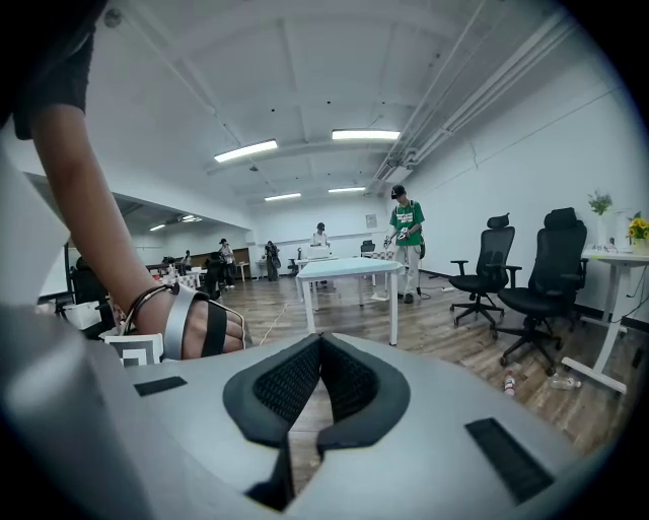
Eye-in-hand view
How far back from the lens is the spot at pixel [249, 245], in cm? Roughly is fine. ~579 centimeters
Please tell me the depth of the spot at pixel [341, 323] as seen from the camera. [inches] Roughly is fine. ~70 inches
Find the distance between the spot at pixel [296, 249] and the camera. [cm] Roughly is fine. ~596 centimeters
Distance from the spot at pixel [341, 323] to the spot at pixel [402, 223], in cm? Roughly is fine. ~170 centimeters
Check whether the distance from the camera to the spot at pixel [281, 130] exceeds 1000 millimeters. yes
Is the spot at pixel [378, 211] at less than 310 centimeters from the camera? no
